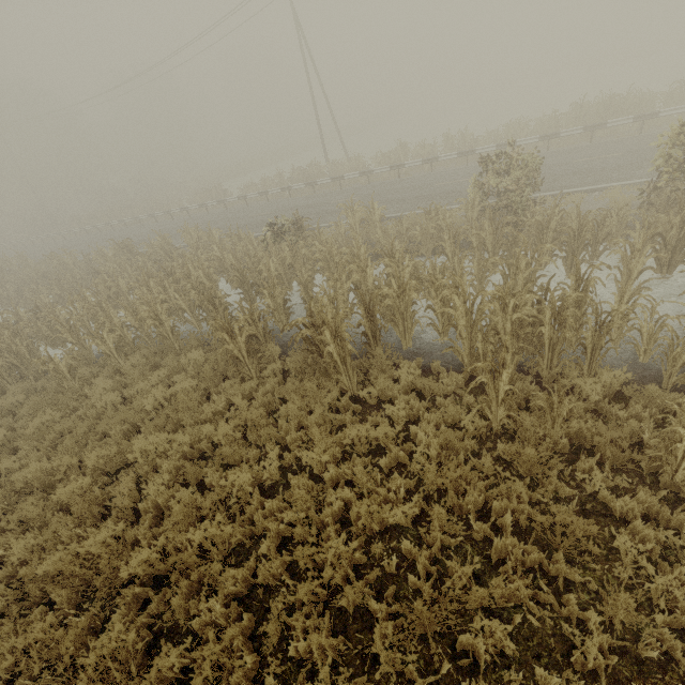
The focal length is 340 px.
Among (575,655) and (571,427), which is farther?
(571,427)

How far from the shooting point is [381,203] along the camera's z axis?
1698 centimetres

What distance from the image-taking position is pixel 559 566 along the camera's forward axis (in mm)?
3797

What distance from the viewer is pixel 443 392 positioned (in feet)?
21.4

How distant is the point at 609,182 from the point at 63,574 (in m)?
18.0

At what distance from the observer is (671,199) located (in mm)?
8211

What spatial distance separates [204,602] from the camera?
437cm

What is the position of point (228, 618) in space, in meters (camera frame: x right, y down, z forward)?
(-1.41, 3.41, 4.24)

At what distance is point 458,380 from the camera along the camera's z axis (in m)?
6.50

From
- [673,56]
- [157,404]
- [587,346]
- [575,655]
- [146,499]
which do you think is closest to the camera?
[575,655]

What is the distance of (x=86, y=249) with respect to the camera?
26719 mm

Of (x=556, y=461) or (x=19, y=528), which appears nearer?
(x=556, y=461)

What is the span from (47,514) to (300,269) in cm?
801

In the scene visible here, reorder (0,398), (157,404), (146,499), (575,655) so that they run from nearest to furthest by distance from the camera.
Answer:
1. (575,655)
2. (146,499)
3. (157,404)
4. (0,398)

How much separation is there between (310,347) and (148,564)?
13.9ft

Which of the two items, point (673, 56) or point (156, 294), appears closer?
point (156, 294)

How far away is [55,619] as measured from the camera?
4305mm

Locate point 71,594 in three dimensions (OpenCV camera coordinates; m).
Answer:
(-3.88, 3.61, 4.90)
